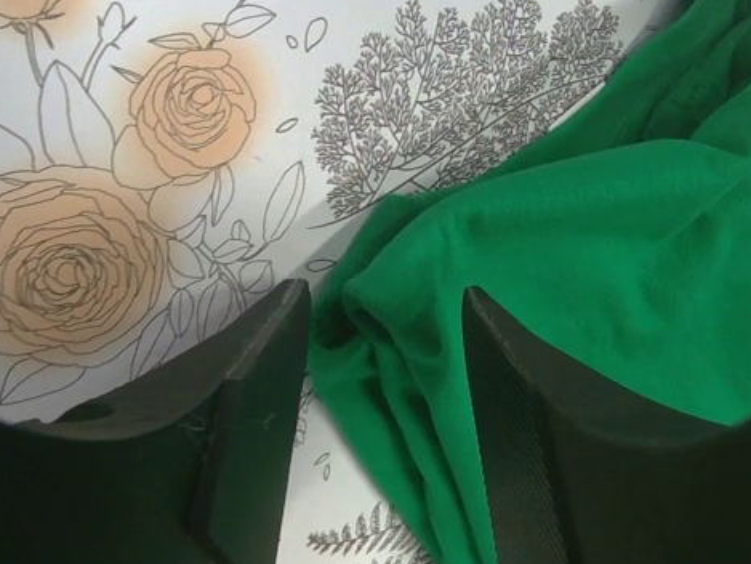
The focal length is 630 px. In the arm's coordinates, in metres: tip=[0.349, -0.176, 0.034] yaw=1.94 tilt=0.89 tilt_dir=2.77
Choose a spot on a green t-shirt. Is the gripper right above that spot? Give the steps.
Green t-shirt: at (652, 237)
Where the gripper would land: (380, 296)
Gap right in the picture ≈ 0.087 m
Gap up in the picture ≈ 0.002 m
Picture right, in the arm's axes = (cos(yaw), sin(yaw)) = (cos(1.94), sin(1.94)) = (-0.361, 0.933)
Picture up, in the arm's axes = (-sin(yaw), cos(yaw)) = (-0.933, -0.361)
Move = gap right · picture right + gap up · picture up = 0.087 · (-0.361, 0.933) + 0.002 · (-0.933, -0.361) = (-0.033, 0.080) m
Target = tip + move = (0.349, -0.176) + (-0.033, 0.080) = (0.316, -0.096) m
Length of the move = √((-0.033)² + 0.080²) = 0.087 m
Lined up (within 0.02 m)? 0.087 ≥ 0.02, so no
